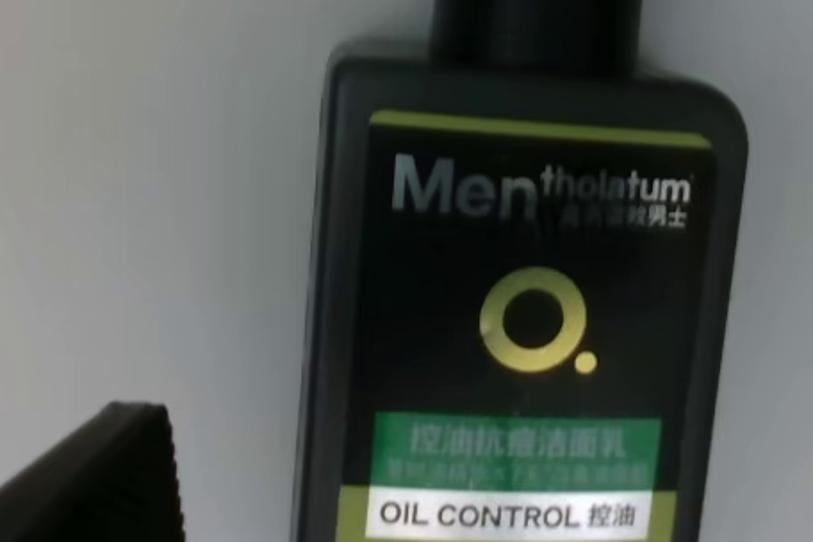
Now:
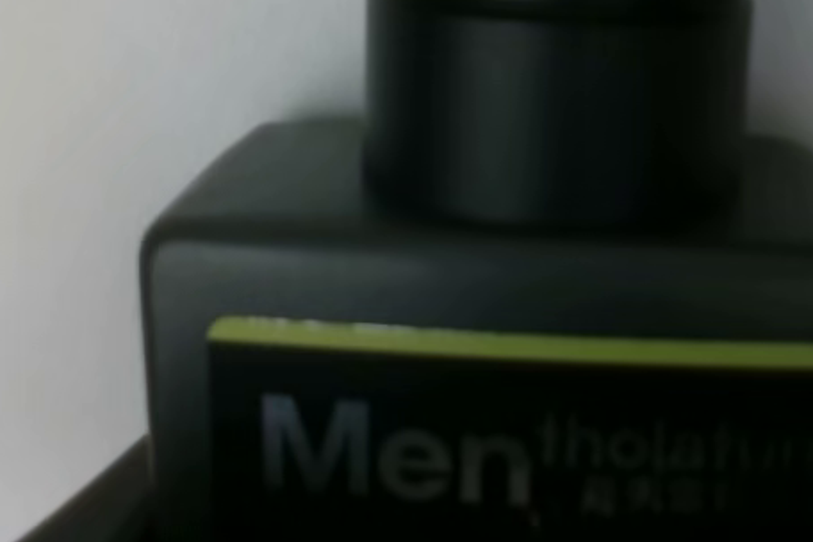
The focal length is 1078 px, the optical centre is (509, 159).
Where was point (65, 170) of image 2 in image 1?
[269, 105]
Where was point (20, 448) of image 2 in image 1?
[217, 281]
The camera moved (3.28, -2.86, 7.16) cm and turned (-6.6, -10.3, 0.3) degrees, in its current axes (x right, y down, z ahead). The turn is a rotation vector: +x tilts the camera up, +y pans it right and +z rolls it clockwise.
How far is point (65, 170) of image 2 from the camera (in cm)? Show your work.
Match in image 1: (269, 105)
Lens distortion: small
With the camera's turn undone = (269, 105) rotated by (6.6, 10.3, -0.3) degrees = (465, -18)
Parallax in x = 465 - 65 = 400 px
Pixels from centre = 465 - 509 = -44 px
Depth = (focal length * move right - pixels from centre * move ahead) / parallax = (1078 * 3.28 - (-44) * 7.16) / 400 = (3535.84 - (-315.04)) / 400 = 3850.88 / 400 = 9.6 cm
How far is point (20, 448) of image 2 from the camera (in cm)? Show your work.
Match in image 1: (217, 281)
Lens distortion: small
With the camera's turn undone = (217, 281) rotated by (6.6, 10.3, -0.3) degrees = (419, 155)
Parallax in x = 419 - 20 = 399 px
Pixels from centre = 419 - 509 = -90 px
Depth = (focal length * move right - pixels from centre * move ahead) / parallax = (1078 * 3.28 - (-90) * 7.16) / 399 = (3535.84 - (-644.4)) / 399 = 4180.24 / 399 = 10.5 cm
